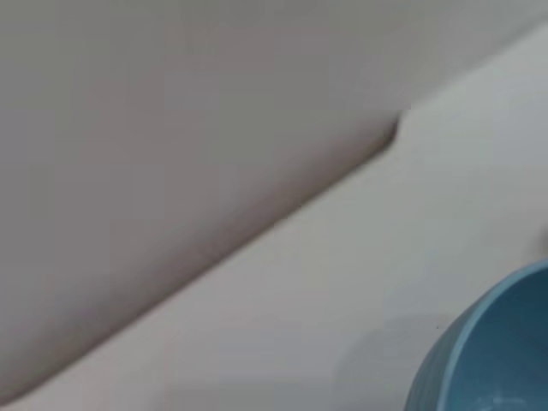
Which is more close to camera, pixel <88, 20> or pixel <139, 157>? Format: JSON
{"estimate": "pixel <88, 20>"}
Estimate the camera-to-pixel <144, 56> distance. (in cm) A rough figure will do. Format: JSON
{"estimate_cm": 25}
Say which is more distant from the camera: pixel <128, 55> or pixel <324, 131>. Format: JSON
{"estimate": "pixel <324, 131>"}
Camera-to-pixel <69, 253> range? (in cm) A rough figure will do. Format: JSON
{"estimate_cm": 29}
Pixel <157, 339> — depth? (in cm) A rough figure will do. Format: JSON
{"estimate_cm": 31}
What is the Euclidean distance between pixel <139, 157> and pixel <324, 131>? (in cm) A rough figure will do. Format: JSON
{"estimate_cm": 15}
